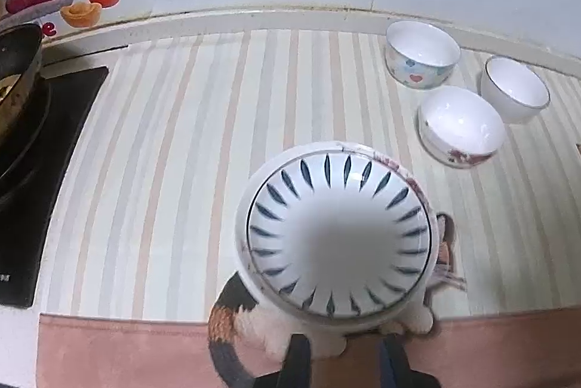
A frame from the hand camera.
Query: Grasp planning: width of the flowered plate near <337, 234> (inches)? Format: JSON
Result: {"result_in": 7.7}
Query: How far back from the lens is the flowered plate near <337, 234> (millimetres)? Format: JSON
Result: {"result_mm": 373}
